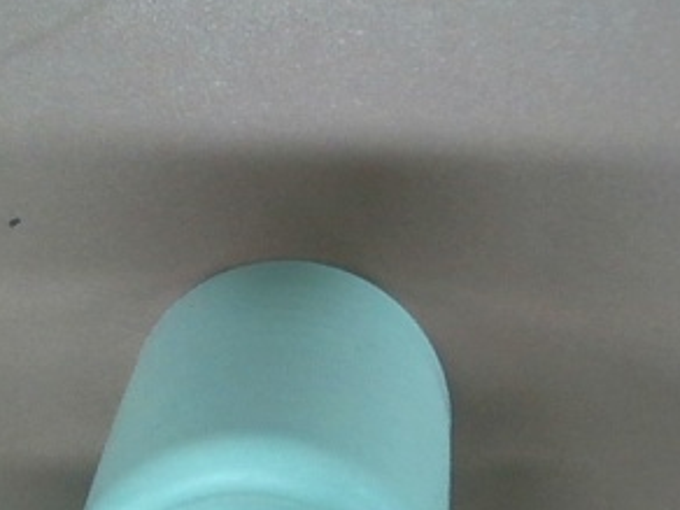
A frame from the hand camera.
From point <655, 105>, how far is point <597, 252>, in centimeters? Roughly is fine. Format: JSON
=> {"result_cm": 3}
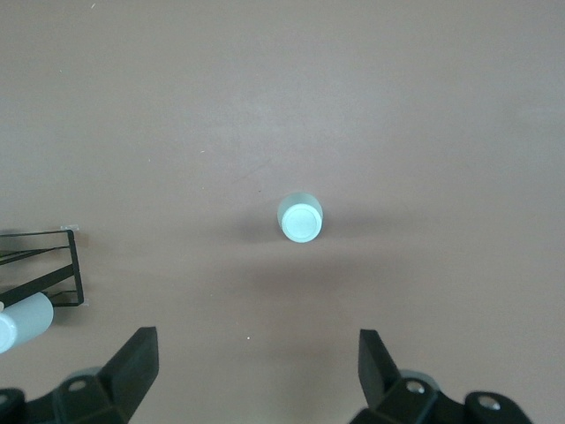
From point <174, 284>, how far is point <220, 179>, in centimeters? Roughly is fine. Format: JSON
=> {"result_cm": 20}
